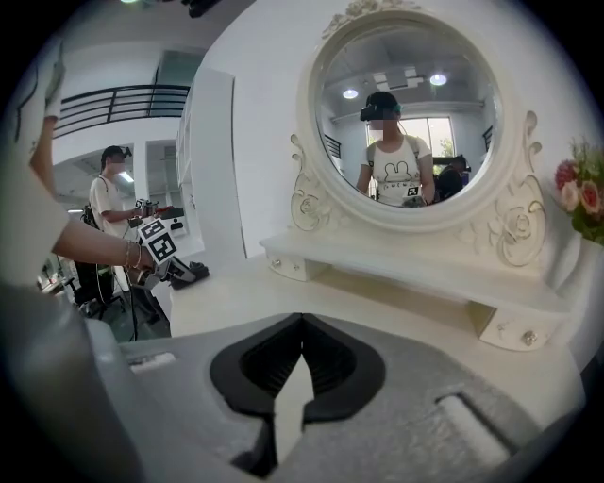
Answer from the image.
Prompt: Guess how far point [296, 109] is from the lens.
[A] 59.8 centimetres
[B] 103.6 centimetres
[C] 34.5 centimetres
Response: C

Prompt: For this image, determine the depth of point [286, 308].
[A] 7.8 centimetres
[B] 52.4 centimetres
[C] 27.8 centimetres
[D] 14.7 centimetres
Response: C

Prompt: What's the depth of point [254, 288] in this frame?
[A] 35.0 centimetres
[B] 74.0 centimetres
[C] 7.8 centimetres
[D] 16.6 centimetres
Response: A

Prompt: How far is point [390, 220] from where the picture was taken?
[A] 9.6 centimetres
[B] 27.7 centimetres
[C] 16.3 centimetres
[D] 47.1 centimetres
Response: B

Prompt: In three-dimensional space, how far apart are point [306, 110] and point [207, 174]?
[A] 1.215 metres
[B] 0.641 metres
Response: B

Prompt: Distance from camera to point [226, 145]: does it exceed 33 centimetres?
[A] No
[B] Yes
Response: B

